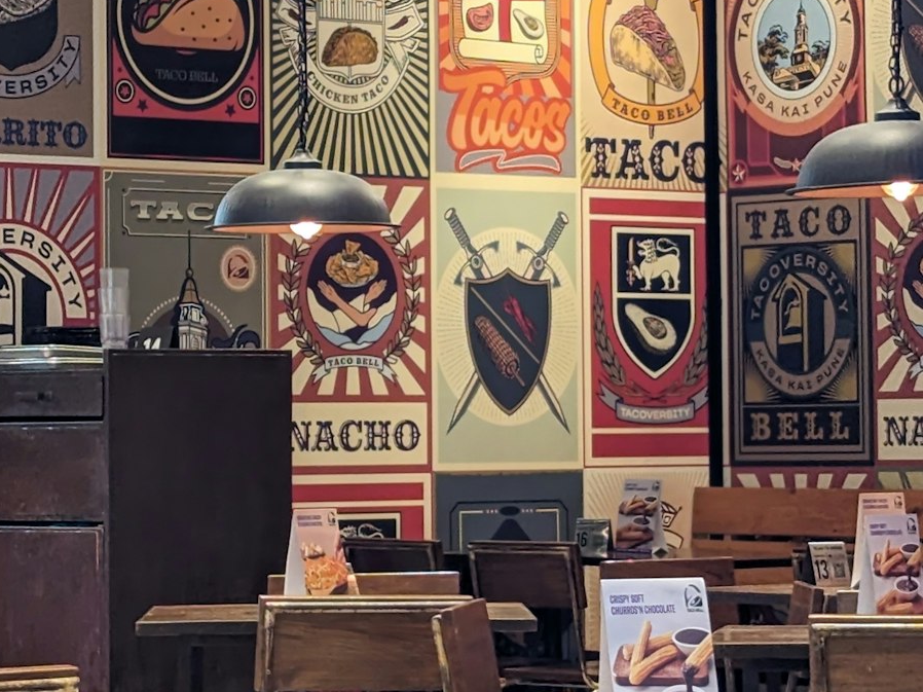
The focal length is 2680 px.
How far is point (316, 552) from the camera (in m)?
6.848
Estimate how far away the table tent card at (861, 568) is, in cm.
685.2
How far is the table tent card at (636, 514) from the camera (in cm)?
971.9
